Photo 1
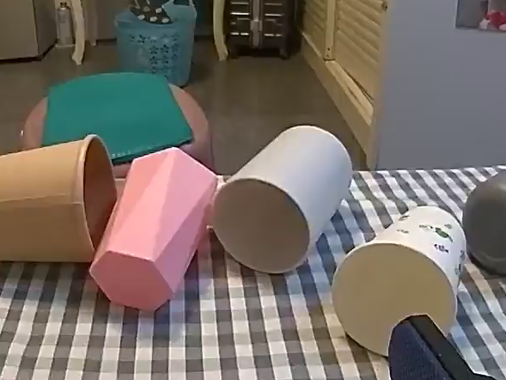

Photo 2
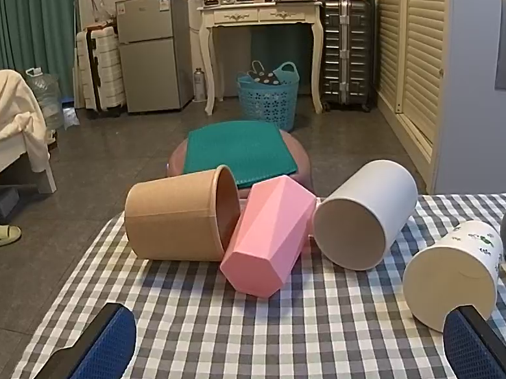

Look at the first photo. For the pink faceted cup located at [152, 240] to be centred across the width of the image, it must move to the right.
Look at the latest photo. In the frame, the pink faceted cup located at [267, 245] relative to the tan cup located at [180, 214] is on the right.
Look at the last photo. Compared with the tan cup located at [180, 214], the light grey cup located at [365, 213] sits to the right in the photo.
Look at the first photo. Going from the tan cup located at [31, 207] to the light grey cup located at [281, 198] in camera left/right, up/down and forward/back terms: 15 centimetres right, 1 centimetre up and 0 centimetres back.
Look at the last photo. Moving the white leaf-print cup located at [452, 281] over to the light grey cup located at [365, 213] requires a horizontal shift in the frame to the left.
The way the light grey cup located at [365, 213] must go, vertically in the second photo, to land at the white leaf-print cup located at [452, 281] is down.
